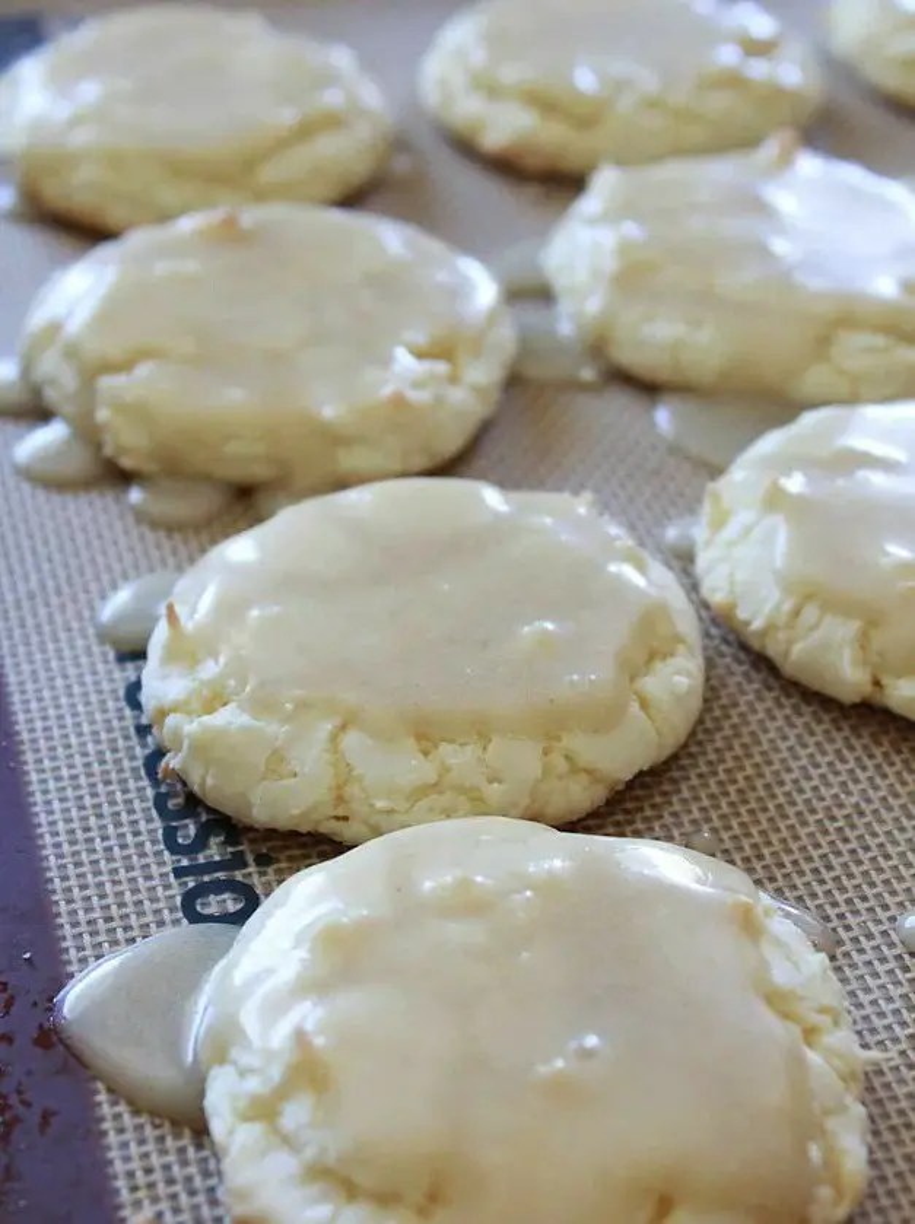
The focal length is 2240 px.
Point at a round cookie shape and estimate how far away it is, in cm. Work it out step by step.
Pixel: (423, 663)
Endpoints: (143, 680), (699, 641)
Apparent size = sqrt((699 - 143)**2 + (680 - 641)**2) = 557 px
Actual size ~ 7.4 cm
Distance = focal length * actual size / apparent size = 2240 * 7.4 / 557 = 29.8 cm
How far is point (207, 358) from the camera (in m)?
0.34
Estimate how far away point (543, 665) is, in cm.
29.5
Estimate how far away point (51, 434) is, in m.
0.35
